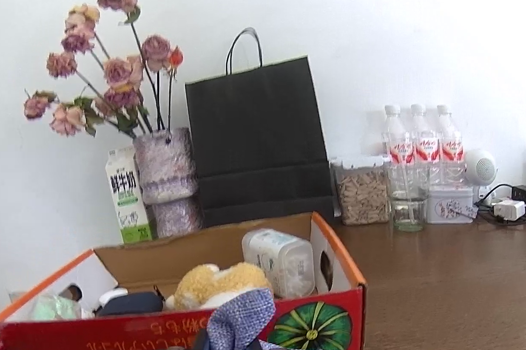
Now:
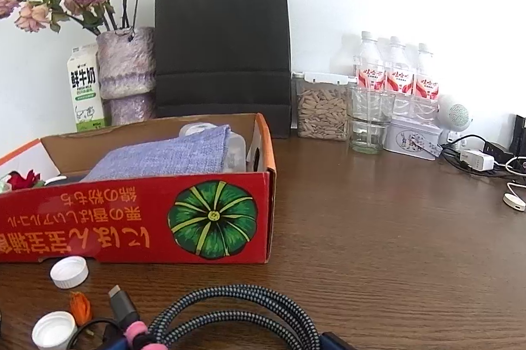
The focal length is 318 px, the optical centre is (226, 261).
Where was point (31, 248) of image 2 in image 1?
out of view
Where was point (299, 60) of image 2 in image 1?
[332, 146]
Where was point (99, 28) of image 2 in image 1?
[134, 130]
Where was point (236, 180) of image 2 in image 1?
[332, 299]
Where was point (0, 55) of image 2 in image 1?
[33, 157]
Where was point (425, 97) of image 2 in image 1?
[452, 159]
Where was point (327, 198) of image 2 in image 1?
[392, 289]
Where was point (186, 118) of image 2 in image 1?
[244, 225]
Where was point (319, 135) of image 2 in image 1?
[363, 221]
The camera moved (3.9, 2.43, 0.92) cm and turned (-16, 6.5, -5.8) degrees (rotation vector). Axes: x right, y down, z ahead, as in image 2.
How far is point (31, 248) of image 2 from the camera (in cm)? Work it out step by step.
In image 1: out of view, so can't triangulate
Estimated depth ≈ 23.1 cm
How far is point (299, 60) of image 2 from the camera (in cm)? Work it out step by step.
In image 1: (332, 146)
Lens distortion: too large to triangulate
Estimated depth ≈ 54.3 cm
